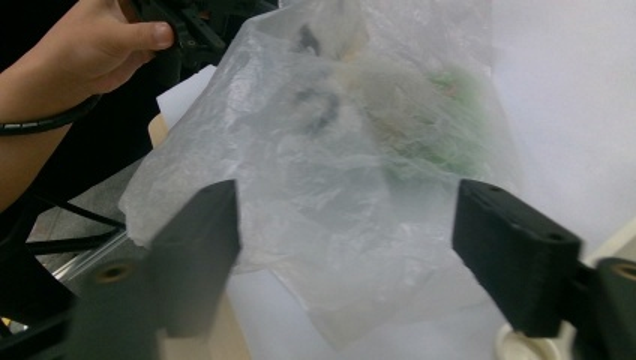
Depth-wise, of the spot at (519, 191) and the spot at (495, 72), the nearer is the spot at (519, 191).
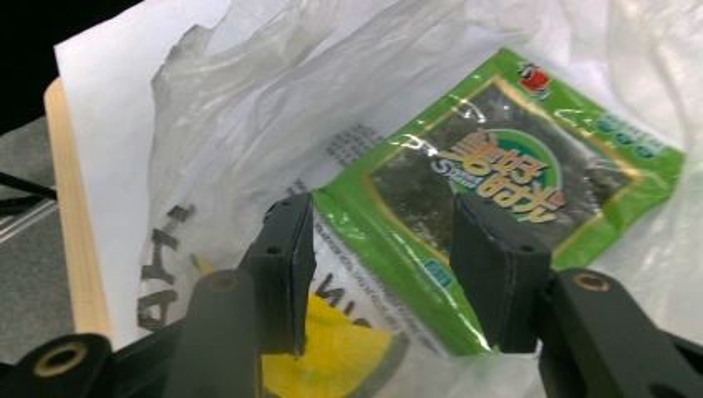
Depth-wise, of the spot at (163, 347) and the spot at (604, 88), the nearer is the spot at (163, 347).
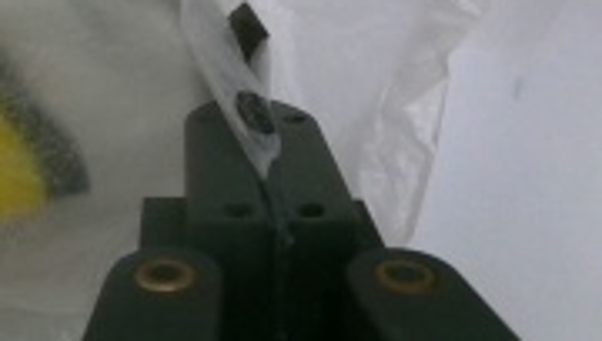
Depth-wise, of the spot at (499, 111) and the spot at (259, 218), the nearer is the spot at (259, 218).
